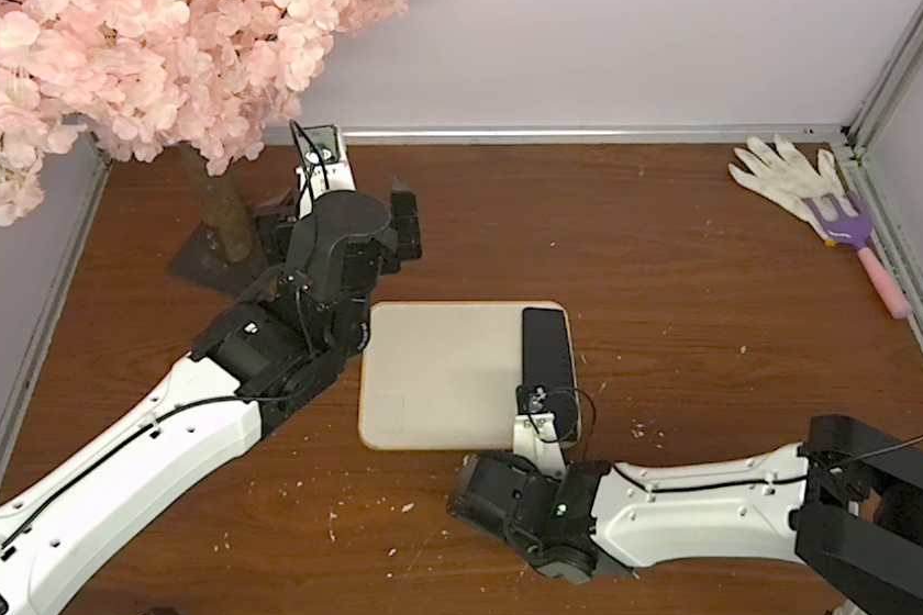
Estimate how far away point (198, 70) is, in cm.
71.3
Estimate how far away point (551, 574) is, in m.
0.646
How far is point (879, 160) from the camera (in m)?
1.239
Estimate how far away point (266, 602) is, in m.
0.821
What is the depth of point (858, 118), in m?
1.244
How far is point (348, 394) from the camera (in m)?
0.964
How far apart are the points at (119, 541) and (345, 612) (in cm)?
41.2
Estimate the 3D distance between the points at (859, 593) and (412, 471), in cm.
52.7
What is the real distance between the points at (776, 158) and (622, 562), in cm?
77.9
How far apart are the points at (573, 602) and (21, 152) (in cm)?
70.1
